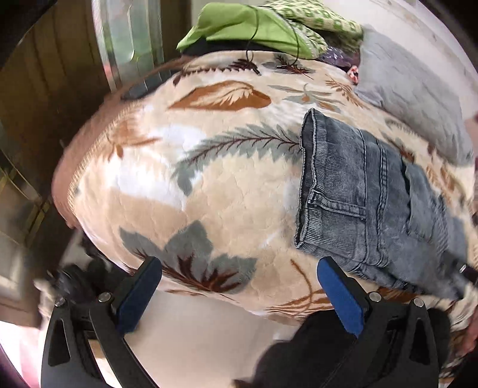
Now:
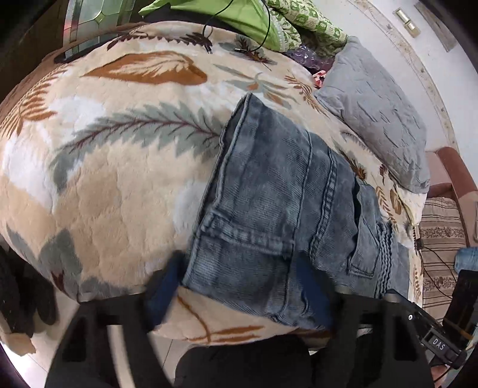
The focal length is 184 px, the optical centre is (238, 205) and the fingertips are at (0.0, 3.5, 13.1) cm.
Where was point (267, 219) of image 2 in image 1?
[346, 193]
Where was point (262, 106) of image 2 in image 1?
[324, 117]
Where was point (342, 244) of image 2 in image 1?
[400, 210]
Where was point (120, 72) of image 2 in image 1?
[200, 104]
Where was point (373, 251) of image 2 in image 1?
[428, 220]
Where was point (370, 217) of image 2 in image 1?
[423, 193]
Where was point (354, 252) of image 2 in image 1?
[410, 216]
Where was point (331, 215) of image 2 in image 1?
[388, 189]
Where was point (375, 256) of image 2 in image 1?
[431, 224]
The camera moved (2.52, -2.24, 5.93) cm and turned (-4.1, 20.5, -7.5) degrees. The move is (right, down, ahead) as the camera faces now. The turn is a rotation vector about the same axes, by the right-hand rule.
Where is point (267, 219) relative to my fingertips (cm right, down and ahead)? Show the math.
Match in image 1: (346, 193)
Lens distortion: significant, but it mostly cancels in the depth
Without the rotation = (346, 193) rotated by (4.1, -20.5, 7.5) degrees = (272, 190)
Parallax in y = 190 - 219 = -29 px
Pixels from centre = 190 - 205 = -15 px
Depth = (focal length × move down - pixels from centre × move ahead) / parallax = (184 × (-2.24) - (-15) × 5.93) / (-29) = (-412.16 - (-88.95)) / (-29) = -323.21 / (-29) = 11.1 cm
Right of the camera = (x - centre x) × depth / focal length = (267 - 238) × 11.1 / 184 = 1.7 cm
Down from the camera = (y - centre y) × depth / focal length = (219 - 205) × 11.1 / 184 = 0.8 cm
From the fingertips = (right, down, depth) - fingertips = (1.7, 0.8, 11.1) - (0.0, 3.5, 13.1) = (1.7, -2.7, -2.0) cm
Would closing now pinch that exact spot? no
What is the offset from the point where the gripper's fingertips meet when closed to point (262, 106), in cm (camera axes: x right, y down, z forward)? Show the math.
Match in image 1: (324, 117)
Lens distortion: too large to triangulate
Depth ≈ 13.9 cm
Right of the camera ≈ 2.0 cm
Down from the camera ≈ -8.4 cm
From the fingertips = (right, down, depth) - fingertips = (2.0, -8.4, 13.9) - (0.0, 3.5, 13.1) = (2.0, -11.9, 0.8) cm
Would closing now pinch that exact spot? no
